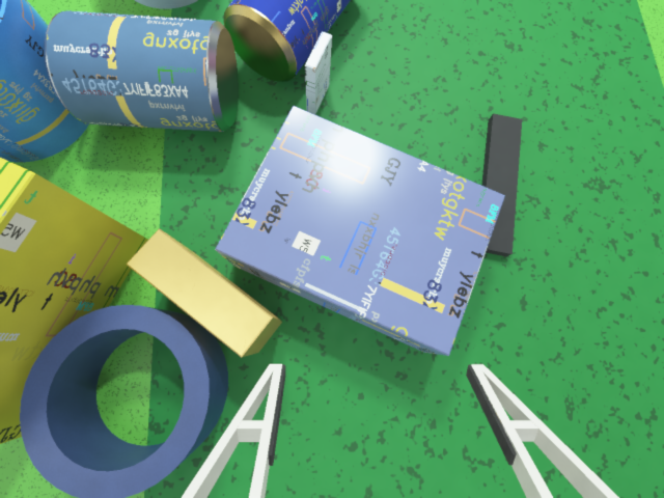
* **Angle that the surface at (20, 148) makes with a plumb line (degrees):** 0°
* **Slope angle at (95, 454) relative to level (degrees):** 90°
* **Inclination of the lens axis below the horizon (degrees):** 76°
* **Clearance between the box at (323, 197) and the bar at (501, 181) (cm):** 0.5 centimetres
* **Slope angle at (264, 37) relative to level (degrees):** 90°
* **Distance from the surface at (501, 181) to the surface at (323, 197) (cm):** 15.4 centimetres
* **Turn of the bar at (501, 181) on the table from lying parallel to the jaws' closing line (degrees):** 79°
